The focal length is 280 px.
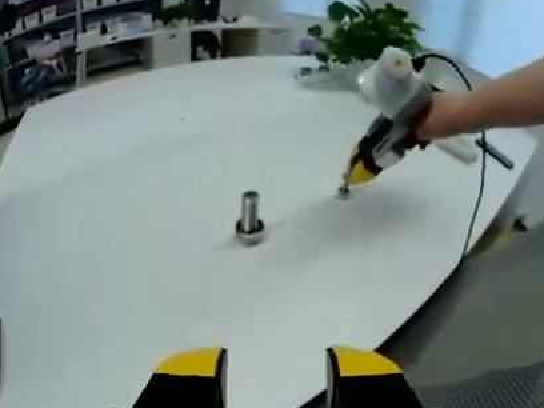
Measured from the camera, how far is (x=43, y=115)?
67.7cm

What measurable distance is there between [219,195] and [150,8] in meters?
5.317

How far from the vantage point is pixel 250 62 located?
3.704 ft

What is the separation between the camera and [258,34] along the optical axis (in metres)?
2.950

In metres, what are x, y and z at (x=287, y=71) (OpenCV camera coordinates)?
(0.060, -0.530, 1.041)

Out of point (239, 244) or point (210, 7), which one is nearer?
point (239, 244)

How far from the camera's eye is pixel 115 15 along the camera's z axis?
355.9 cm

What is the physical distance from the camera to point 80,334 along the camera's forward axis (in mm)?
230

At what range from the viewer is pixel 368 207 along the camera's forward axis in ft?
1.410

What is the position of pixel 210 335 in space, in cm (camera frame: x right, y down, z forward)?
(-6.2, 13.0, 25.6)

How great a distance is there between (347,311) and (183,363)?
0.798ft

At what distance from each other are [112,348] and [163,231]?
0.557 feet

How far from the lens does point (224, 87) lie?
822mm

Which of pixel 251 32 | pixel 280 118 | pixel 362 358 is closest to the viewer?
pixel 362 358

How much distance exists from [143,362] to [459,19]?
288.2cm

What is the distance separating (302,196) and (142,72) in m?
0.947

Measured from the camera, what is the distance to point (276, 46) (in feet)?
10.196

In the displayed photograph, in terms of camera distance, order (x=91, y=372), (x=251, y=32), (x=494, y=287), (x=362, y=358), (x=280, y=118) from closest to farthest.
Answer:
1. (x=362, y=358)
2. (x=91, y=372)
3. (x=494, y=287)
4. (x=280, y=118)
5. (x=251, y=32)

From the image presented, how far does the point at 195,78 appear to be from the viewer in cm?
90.0

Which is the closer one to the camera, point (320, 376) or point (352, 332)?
point (320, 376)

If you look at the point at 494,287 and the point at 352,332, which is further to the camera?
the point at 494,287

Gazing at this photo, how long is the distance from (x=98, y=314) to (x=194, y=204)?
20.5 cm

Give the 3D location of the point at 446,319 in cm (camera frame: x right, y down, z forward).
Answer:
(21.2, 13.6, 27.5)
